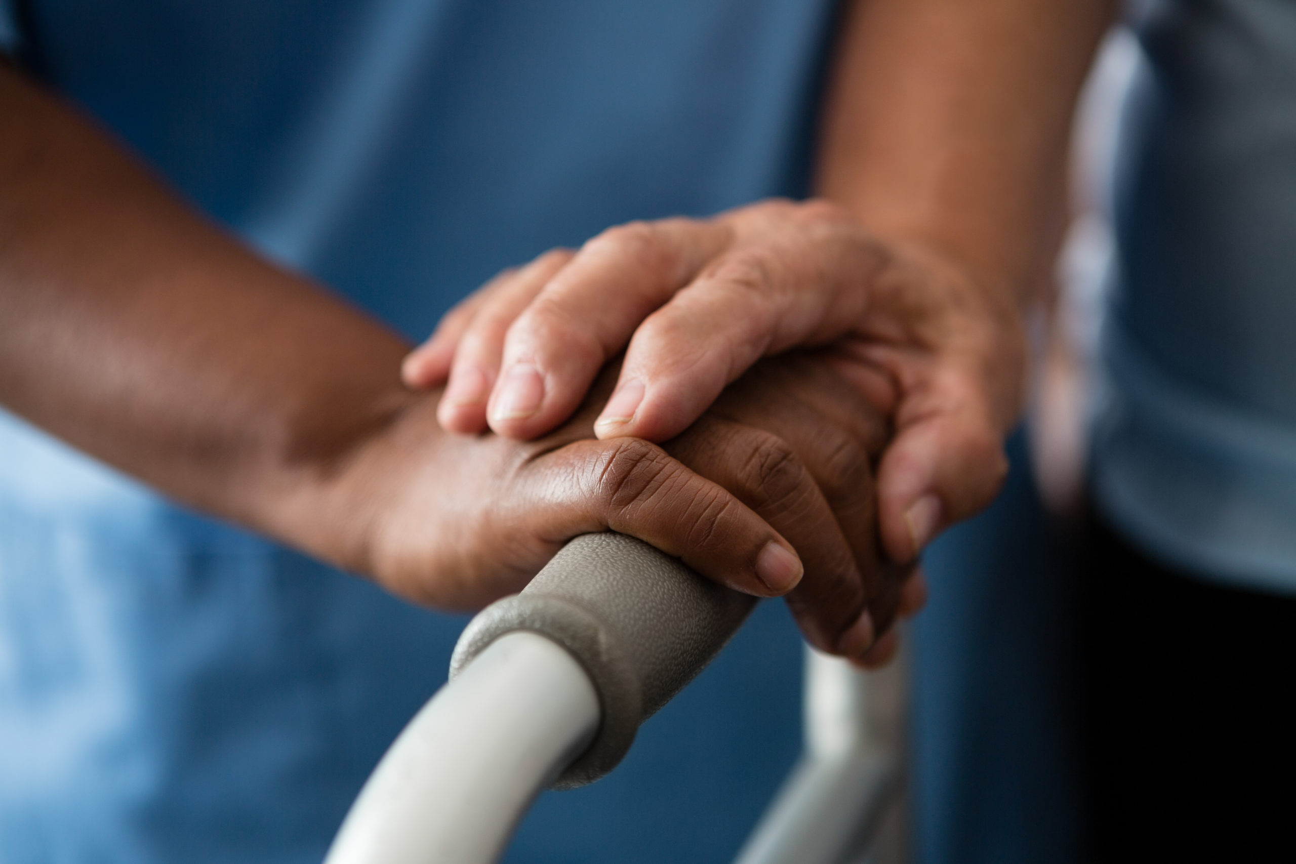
camera range to the textured rubber grip located at (616, 631): 323 mm
